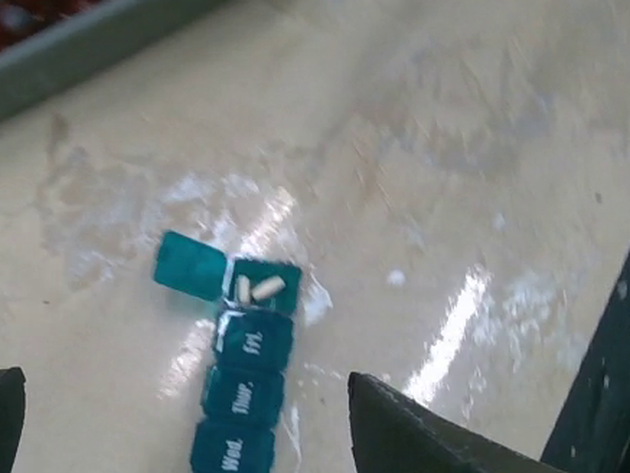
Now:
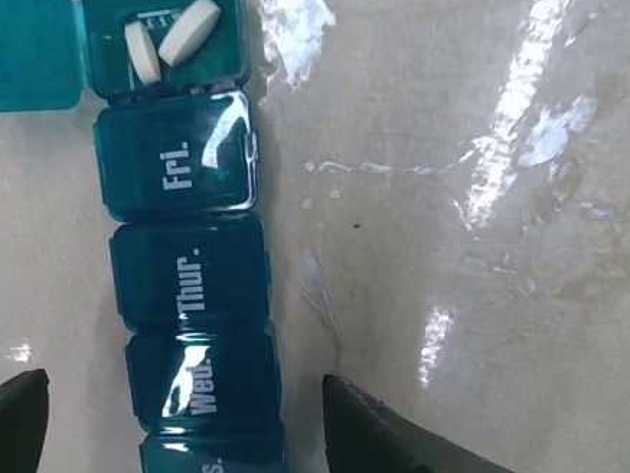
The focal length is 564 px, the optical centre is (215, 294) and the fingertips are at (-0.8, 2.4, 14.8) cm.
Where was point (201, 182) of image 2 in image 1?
[262, 353]
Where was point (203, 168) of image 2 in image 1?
[265, 347]
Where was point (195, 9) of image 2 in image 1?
[274, 280]
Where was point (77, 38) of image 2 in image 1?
[224, 274]
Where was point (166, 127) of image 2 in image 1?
[253, 323]
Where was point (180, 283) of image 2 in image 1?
[237, 396]
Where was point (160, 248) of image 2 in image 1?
[232, 377]
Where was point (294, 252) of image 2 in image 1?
[288, 405]
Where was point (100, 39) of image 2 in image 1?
[232, 278]
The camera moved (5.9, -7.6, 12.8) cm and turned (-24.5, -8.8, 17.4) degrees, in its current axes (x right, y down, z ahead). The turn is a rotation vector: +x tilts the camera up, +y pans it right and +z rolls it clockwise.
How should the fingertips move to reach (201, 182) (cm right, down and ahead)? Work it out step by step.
Match in image 1: (262, 353)
Lens distortion: small
With the camera's turn undone = (262, 353) rotated by (24.5, 8.8, -17.4) degrees = (334, 74)
Shift in x = 334 - 201 = 133 px
Pixels from centre = 334 - 215 = 119 px
Depth = (focal length · move right - pixels from centre · move ahead) / shift = (564 · 5.9 - 119 · 12.8) / 133 = (3327.6 - 1523.2) / 133 = 1804.4 / 133 = 13.6 cm
Right of the camera = (x - centre x) · depth / focal length = (201 - 215) · 13.6 / 564 = -0.3 cm
Down from the camera = (y - centre y) · depth / focal length = (182 - 294) · 13.6 / 564 = -2.7 cm
Offset = (right, down, depth) - fingertips = (-0.3, -2.7, 13.6) - (-0.8, 2.4, 14.8) = (0.5, -5.1, -1.2) cm
Between the fingers? no
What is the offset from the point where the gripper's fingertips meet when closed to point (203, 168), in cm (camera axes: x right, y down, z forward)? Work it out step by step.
Match in image 1: (265, 347)
Lens distortion: small
With the camera's turn undone = (265, 347) rotated by (24.5, 8.8, -17.4) degrees = (336, 66)
Shift in x = 336 - 203 = 133 px
Pixels from centre = 336 - 215 = 121 px
Depth = (focal length · move right - pixels from centre · move ahead) / shift = (564 · 5.9 - 121 · 12.8) / 133 = (3327.6 - 1548.8) / 133 = 1778.8 / 133 = 13.4 cm
Right of the camera = (x - centre x) · depth / focal length = (203 - 215) · 13.4 / 564 = -0.3 cm
Down from the camera = (y - centre y) · depth / focal length = (168 - 294) · 13.4 / 564 = -3.0 cm
Offset = (right, down, depth) - fingertips = (-0.3, -3.0, 13.4) - (-0.8, 2.4, 14.8) = (0.5, -5.4, -1.4) cm
Between the fingers? no
